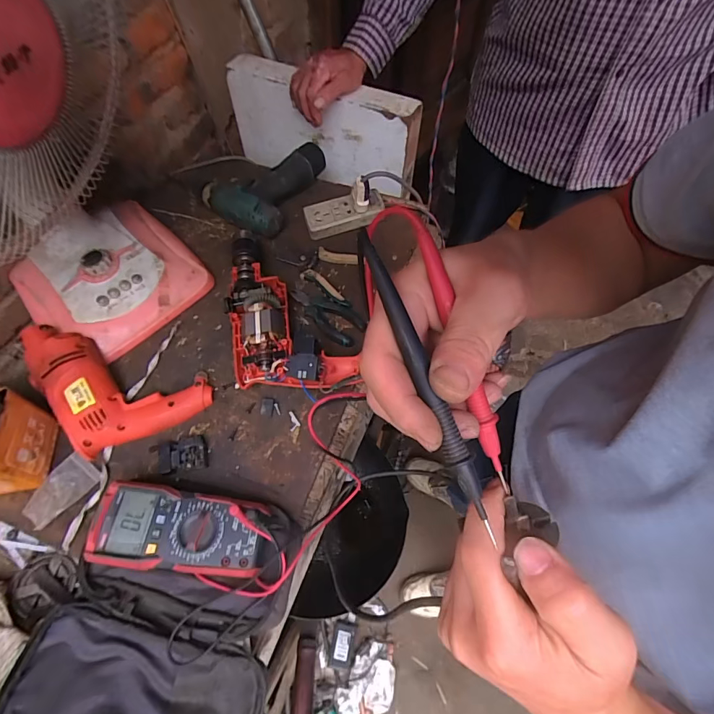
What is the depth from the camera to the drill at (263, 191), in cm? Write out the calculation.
Opposite edges: (206, 206), (325, 157)
True span parallel to the image plane ≈ 23.0 cm
Span in pixels = √((325 − 206)² + (206 − 157)²) = 129 px
Focal length ≈ 410 px
Distance = focal length × true span / span in pixels = 410 × 23.0 / 129 = 73.1 cm
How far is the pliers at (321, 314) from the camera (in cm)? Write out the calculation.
Opposite edges: (295, 290), (352, 346)
True span parallel to the image plane ≈ 12.1 cm
Span in pixels = √((352 − 295)² + (346 − 290)²) = 80 px
Distance = focal length × true span / span in pixels = 410 × 12.1 / 80 = 62.0 cm
